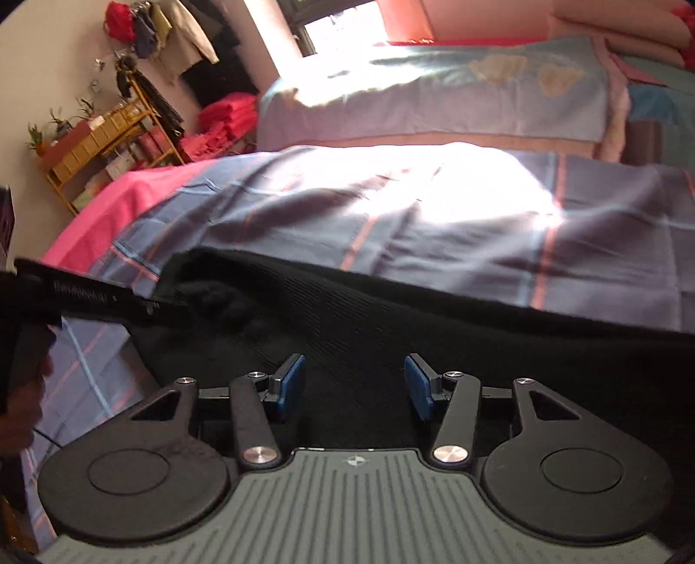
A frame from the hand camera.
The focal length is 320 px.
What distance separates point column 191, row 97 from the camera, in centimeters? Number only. 175.8
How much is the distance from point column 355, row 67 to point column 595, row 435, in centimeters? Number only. 105.3
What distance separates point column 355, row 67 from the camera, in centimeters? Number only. 84.3
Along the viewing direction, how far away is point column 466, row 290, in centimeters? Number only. 21.2
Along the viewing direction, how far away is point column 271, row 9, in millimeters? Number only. 1405
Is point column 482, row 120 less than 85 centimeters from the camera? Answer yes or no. Yes
